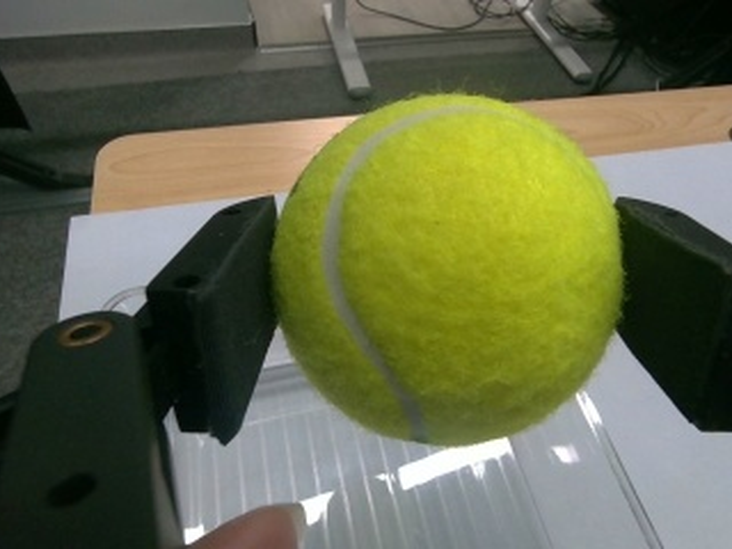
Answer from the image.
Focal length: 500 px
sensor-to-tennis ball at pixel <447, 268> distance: 7.9 cm
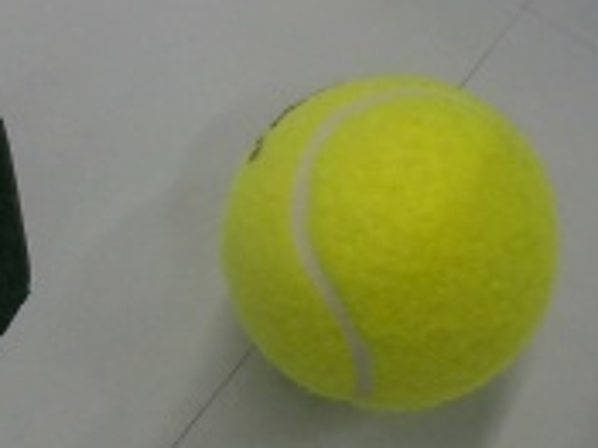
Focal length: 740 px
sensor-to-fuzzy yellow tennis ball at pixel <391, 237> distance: 12.1 cm
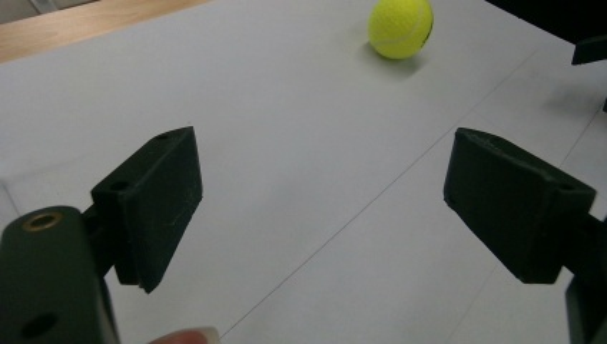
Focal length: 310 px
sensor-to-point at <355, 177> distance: 24.5 cm
